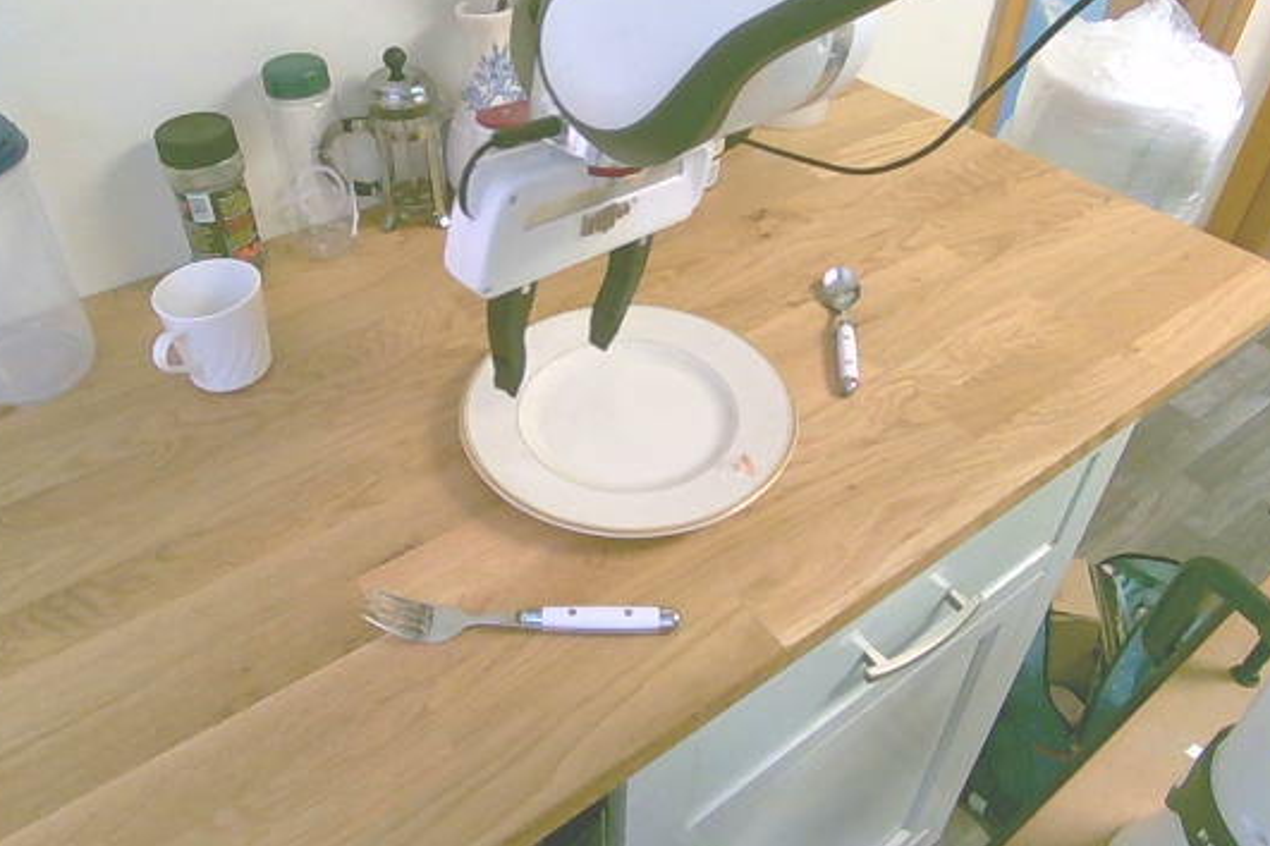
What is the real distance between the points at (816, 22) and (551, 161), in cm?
22.0
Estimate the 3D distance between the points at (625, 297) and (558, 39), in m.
0.294
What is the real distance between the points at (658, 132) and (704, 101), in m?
0.023
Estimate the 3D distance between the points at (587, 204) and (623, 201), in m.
0.031
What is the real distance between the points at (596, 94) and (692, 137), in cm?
4.2
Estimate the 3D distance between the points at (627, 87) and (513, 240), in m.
0.171
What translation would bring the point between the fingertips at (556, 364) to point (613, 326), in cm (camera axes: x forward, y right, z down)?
0.7, 4.0, -2.7
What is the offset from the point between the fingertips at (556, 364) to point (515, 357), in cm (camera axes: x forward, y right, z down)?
-5.9, -2.5, -0.8
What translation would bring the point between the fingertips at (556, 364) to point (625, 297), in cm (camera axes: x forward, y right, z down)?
-0.1, 4.9, -4.7
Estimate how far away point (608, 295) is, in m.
0.655
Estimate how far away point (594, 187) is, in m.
0.557
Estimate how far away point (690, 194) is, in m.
0.631
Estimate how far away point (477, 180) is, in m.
0.500
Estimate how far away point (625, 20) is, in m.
0.361
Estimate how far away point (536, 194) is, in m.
0.518
